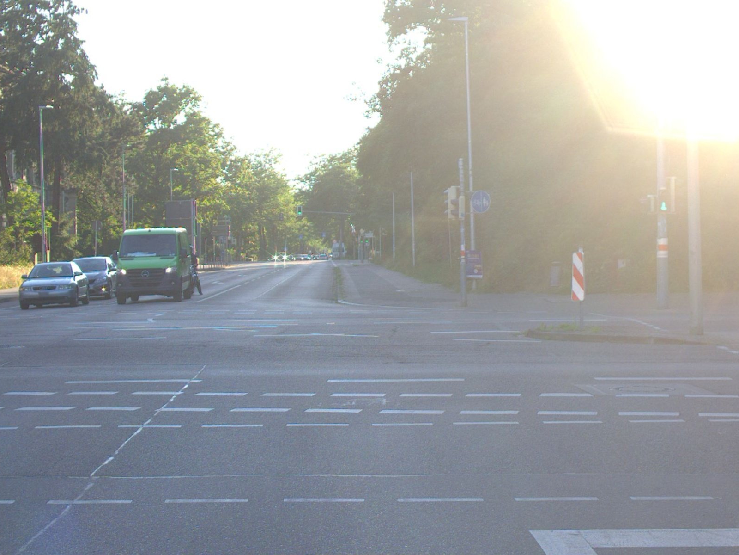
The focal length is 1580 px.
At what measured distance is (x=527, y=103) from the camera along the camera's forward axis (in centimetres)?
5394

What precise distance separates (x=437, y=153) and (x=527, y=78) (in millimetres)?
5017

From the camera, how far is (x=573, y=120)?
1787 inches

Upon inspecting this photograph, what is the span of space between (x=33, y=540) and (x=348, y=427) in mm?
5446

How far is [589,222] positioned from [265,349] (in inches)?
988

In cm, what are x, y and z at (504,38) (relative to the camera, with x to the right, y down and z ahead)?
(440, -776, 5169)

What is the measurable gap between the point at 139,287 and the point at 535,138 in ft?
53.5

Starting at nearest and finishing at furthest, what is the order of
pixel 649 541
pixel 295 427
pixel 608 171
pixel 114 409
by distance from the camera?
pixel 649 541, pixel 295 427, pixel 114 409, pixel 608 171

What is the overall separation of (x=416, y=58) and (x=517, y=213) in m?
11.7

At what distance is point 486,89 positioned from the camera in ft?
180

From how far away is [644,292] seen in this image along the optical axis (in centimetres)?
4439

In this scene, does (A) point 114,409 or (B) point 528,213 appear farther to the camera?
(B) point 528,213

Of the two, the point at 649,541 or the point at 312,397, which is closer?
the point at 649,541

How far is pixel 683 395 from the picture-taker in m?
16.0

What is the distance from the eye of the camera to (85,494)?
991 cm

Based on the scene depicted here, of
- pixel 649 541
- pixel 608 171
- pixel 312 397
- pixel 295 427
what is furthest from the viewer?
pixel 608 171

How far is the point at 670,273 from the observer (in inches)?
1773

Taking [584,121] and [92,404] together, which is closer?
[92,404]

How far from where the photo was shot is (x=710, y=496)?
31.7ft

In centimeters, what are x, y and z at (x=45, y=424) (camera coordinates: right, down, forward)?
(-284, 128, 1389)

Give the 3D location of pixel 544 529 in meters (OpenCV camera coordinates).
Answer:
(0.95, 1.37, 8.64)

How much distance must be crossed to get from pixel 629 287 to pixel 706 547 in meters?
37.3

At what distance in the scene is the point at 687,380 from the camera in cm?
1770
